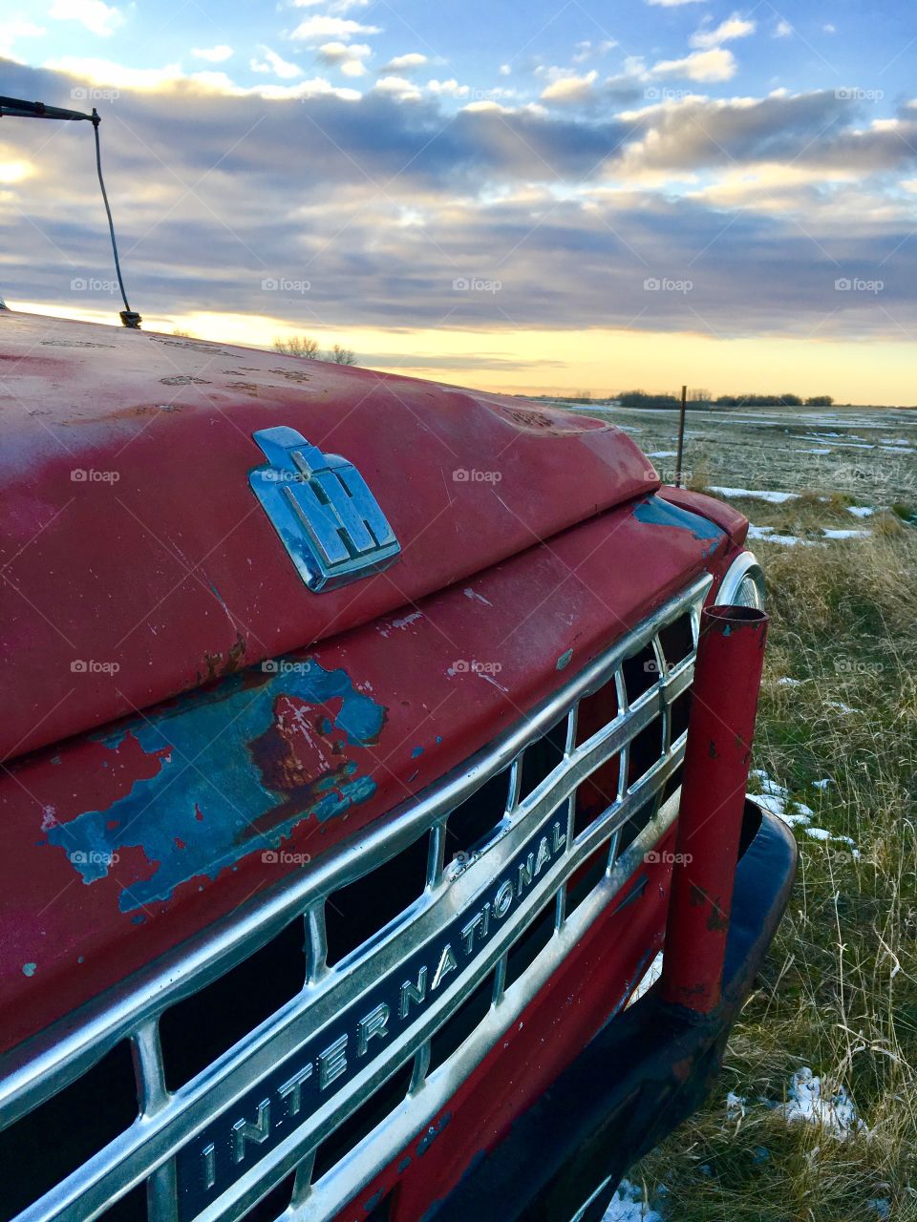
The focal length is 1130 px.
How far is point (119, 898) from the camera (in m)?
0.620
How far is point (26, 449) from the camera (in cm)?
71.6
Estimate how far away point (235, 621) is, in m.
0.734
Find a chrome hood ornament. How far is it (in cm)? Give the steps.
Position in the image: (321, 511)
Opposite edges: (258, 429), (368, 575)
Size in the image = √((368 − 258)² + (575 − 429)²) = 183 px
True size ≈ 13.0 cm
Distance from the camera = focal length × true size / size in the image = 1130 × 13.0 / 183 = 80.3 cm
